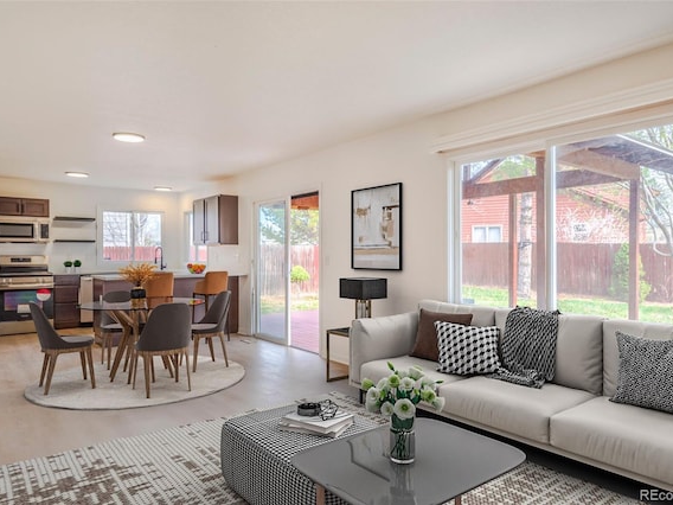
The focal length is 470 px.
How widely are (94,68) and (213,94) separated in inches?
35.2

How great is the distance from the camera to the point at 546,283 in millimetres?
3671

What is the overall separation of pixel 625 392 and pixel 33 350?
678 cm

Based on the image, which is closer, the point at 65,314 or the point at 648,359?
the point at 648,359

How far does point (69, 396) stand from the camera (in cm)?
419

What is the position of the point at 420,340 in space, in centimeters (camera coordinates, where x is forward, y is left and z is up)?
(389, -69, -73)

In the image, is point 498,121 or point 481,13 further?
point 498,121

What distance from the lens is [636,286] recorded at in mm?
3219

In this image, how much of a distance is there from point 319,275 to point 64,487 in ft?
12.3

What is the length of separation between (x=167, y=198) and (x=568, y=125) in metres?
8.27

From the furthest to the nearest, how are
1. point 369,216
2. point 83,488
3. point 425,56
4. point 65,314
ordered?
point 65,314
point 369,216
point 425,56
point 83,488

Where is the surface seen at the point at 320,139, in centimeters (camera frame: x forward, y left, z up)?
(538, 18, 129)

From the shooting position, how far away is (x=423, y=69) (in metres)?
3.34

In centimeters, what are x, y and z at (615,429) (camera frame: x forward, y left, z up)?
(234, -139, -88)

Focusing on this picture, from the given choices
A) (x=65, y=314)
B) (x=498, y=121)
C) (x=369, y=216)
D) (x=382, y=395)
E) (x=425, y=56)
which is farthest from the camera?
(x=65, y=314)

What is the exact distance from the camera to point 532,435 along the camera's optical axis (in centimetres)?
265

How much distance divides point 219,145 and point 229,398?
9.89ft

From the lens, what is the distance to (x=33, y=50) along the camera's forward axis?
118 inches

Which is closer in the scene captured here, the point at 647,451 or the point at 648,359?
the point at 647,451

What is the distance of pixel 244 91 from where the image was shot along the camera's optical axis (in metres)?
3.82

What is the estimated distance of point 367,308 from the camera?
15.8ft

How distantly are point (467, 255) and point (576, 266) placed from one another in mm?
984

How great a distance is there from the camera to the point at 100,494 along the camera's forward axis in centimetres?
249
